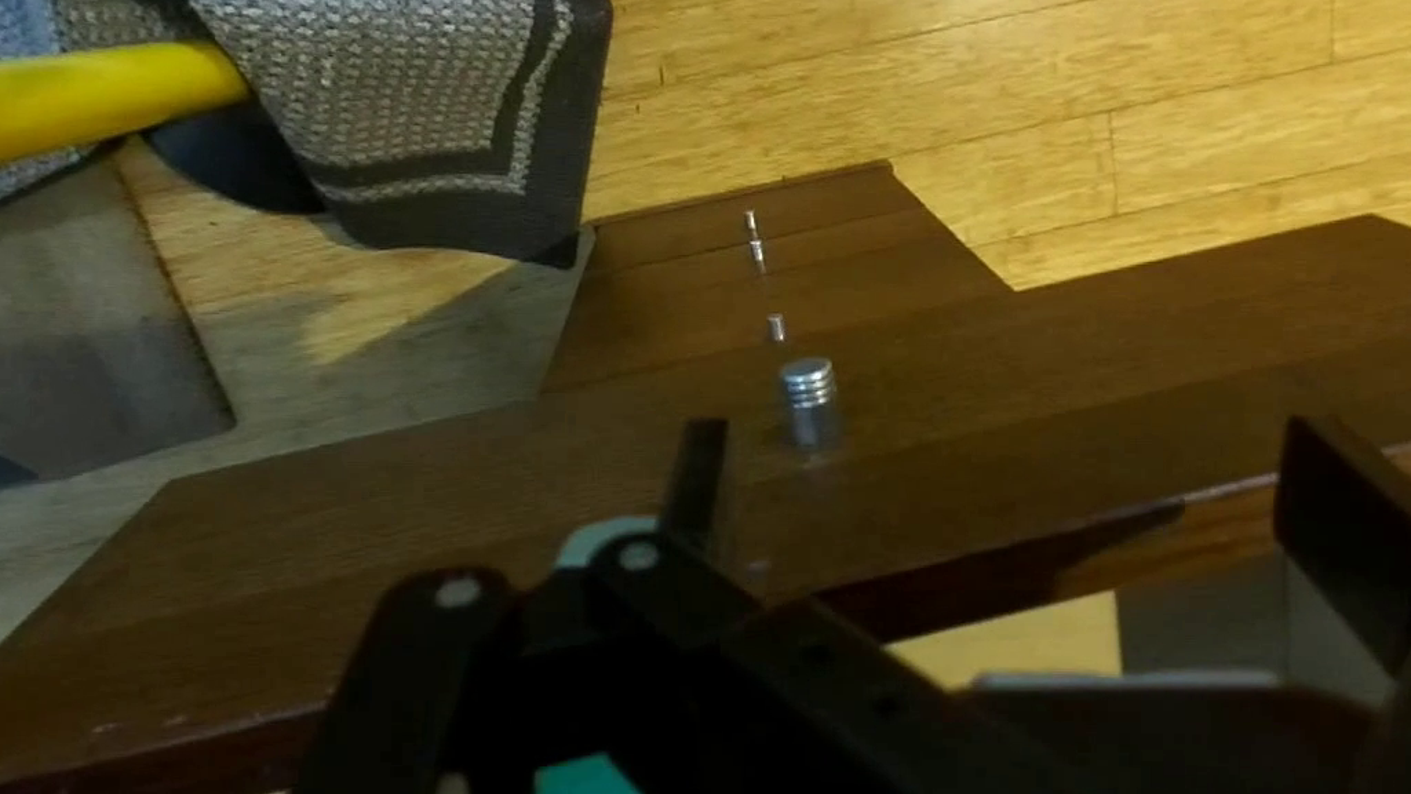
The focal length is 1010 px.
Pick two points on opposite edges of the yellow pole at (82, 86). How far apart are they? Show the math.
Real size ≈ 6.9 cm
Endpoints: (78, 53), (89, 143)
Size in the image = √((89 − 78)² + (143 − 53)²) = 91 px
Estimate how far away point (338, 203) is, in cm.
105.4
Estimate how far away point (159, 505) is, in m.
0.260
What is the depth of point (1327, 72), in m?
1.254
